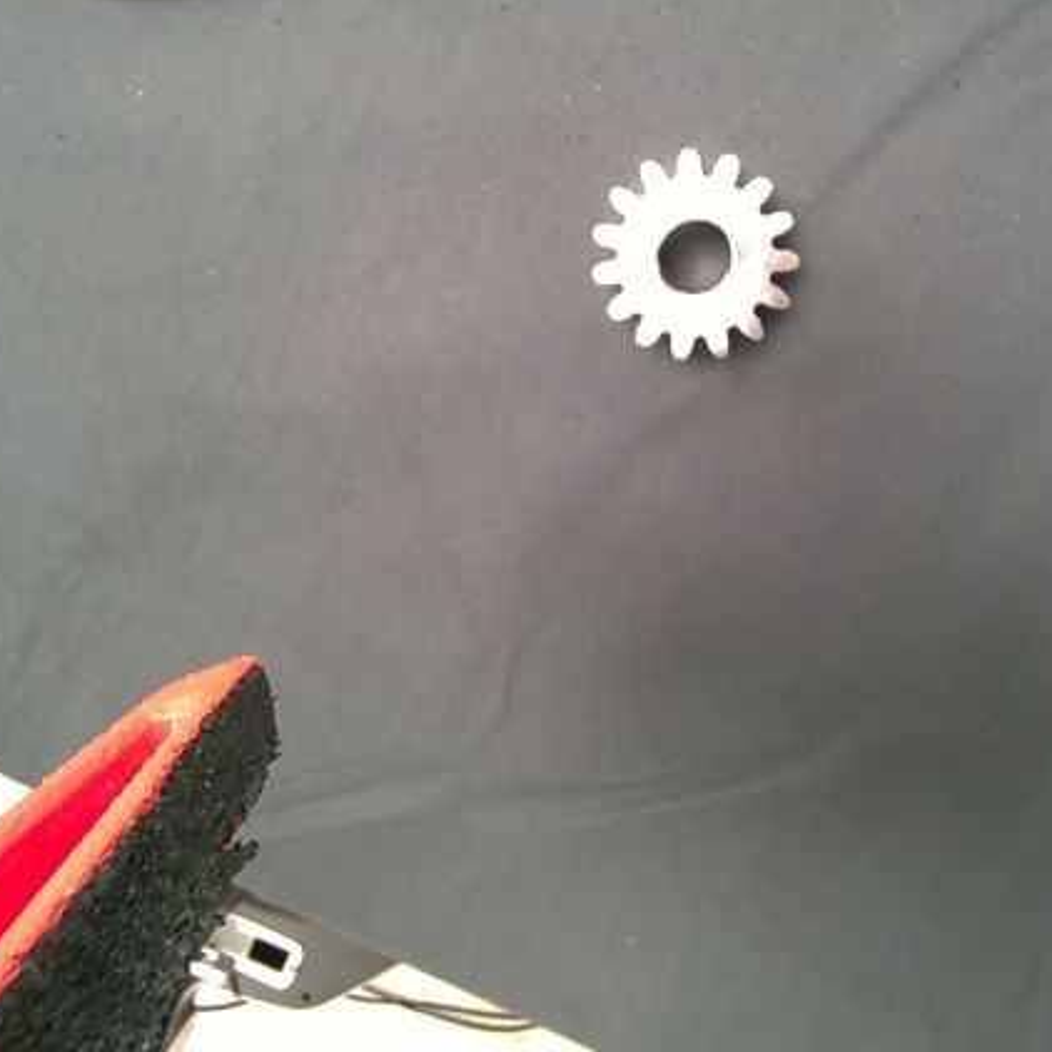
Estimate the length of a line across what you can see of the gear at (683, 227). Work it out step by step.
True span ≈ 3.7 cm
Edges: (657, 162), (729, 337)
Span in the image = sqrt((729 - 657)^2 + (337 - 162)^2) = 189 px
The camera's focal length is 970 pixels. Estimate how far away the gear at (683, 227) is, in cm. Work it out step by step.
Depth = focal length * true span / span in the image = 970 * 3.7 / 189 = 19.0 cm
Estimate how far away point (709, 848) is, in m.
0.252
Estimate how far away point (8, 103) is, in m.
0.215
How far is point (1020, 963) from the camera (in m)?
0.254
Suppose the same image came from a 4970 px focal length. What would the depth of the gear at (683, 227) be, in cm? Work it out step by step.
Depth = focal length * true span / span in the image = 4970 * 3.7 / 189 = 97.3 cm
